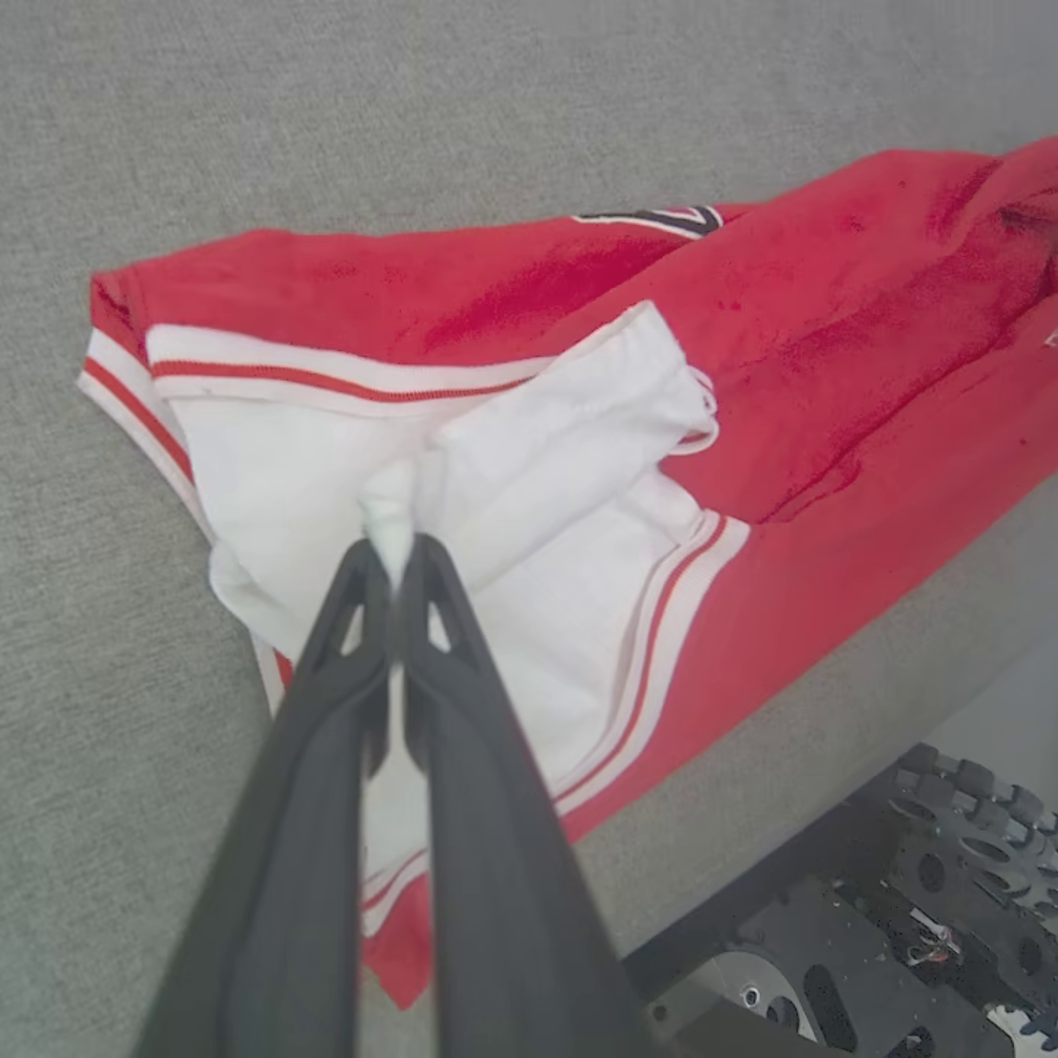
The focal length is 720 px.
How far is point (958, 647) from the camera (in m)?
0.29
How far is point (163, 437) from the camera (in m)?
0.19
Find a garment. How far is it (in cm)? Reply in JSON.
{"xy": [562, 376], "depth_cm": 17.6}
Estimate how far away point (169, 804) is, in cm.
17.6
